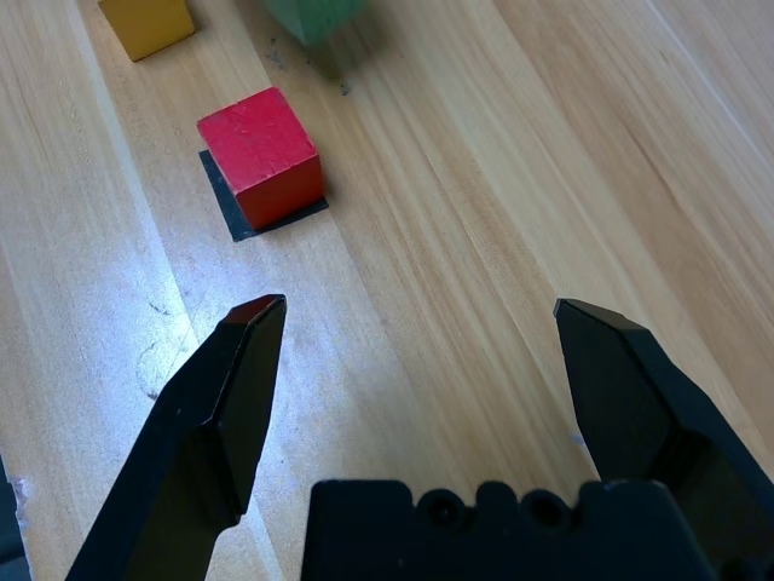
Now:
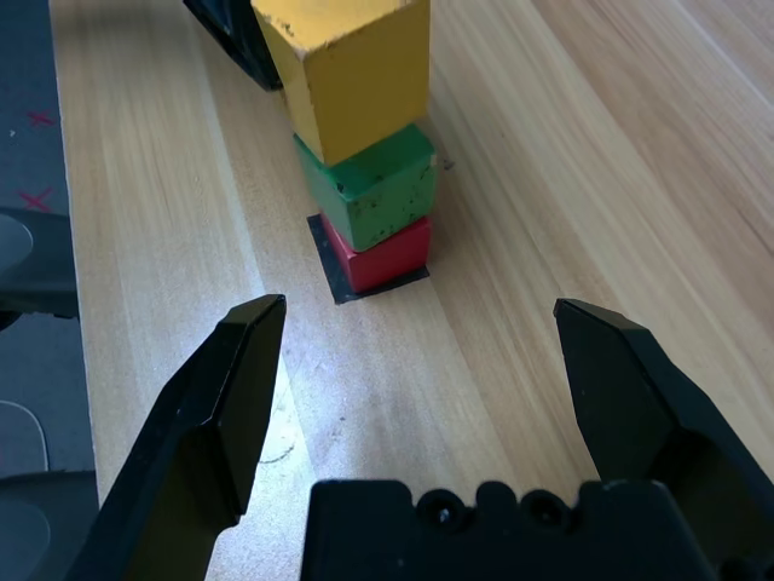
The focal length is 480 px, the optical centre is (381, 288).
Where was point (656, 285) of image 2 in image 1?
[548, 205]
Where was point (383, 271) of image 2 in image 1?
[279, 205]
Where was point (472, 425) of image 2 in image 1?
[373, 351]
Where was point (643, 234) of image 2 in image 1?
[538, 155]
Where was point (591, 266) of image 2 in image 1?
[488, 190]
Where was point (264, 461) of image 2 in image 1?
hidden
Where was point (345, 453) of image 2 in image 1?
hidden
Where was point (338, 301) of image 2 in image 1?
[236, 239]
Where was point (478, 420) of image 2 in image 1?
[379, 346]
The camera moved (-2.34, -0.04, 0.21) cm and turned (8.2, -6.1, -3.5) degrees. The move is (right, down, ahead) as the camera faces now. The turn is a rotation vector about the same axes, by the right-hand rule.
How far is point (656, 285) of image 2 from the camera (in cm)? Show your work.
Same point in image 1: (548, 205)
Lens distortion: small
Corrected for the turn = (548, 205) rotated by (-8.2, 6.1, 3.5) degrees = (608, 285)
Parallax in x = 608 − 656 = -48 px
Pixels from centre = 608 − 381 = 227 px
Depth = (focal length × move right − pixels from centre × move ahead) / parallax = (480 × (-2.34) − 227 × 0.21) / (-48) = (-1123.2 − 47.67) / (-48) = -1170.87 / (-48) = 24.4 cm
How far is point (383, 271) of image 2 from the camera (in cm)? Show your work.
Same point in image 1: (279, 205)
Lens distortion: small
Corrected for the turn = (279, 205) rotated by (-8.2, 6.1, 3.5) degrees = (336, 271)
Parallax in x = 336 − 383 = -47 px
Pixels from centre = 336 − 381 = -45 px
Depth = (focal length × move right − pixels from centre × move ahead) / parallax = (480 × (-2.34) − (-45) × 0.21) / (-47) = (-1123.2 − (-9.45)) / (-47) = -1113.75 / (-47) = 23.7 cm
